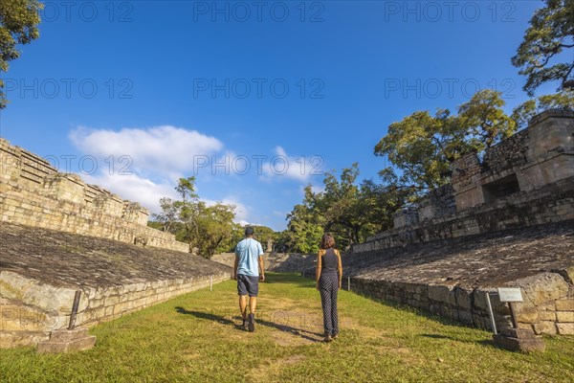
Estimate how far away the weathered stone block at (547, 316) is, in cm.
398.8
